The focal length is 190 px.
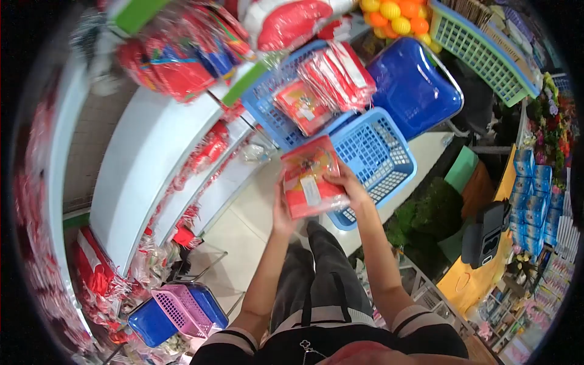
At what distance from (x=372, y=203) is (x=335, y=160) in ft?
0.44

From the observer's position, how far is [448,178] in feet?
3.48

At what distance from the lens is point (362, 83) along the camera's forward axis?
540 mm

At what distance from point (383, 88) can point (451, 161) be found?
39.79 inches

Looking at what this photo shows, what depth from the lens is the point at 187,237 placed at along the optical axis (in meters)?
1.21

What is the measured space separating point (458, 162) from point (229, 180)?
5.442 ft

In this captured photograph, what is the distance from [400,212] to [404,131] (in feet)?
2.38

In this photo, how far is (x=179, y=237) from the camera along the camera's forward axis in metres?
1.16

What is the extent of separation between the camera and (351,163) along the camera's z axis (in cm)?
77.0

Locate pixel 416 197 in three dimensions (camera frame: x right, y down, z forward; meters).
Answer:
(0.844, 0.097, 1.164)

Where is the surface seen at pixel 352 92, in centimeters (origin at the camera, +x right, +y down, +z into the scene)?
(18.0, -30.7, 56.0)

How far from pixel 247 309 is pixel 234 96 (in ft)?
1.67

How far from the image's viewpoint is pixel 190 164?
25.38 inches

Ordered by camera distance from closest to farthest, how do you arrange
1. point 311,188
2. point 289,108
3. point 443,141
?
1. point 311,188
2. point 289,108
3. point 443,141

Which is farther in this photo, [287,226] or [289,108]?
[289,108]

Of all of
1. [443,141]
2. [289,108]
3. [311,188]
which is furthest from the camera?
[443,141]

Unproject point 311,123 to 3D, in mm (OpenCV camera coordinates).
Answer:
(47, -233, 700)

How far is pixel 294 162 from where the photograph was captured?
0.46m

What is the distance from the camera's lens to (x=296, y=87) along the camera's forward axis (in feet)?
2.19

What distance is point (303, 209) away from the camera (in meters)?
0.40

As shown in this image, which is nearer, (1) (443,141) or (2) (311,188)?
(2) (311,188)

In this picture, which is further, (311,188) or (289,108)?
(289,108)

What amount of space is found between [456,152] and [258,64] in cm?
153.1
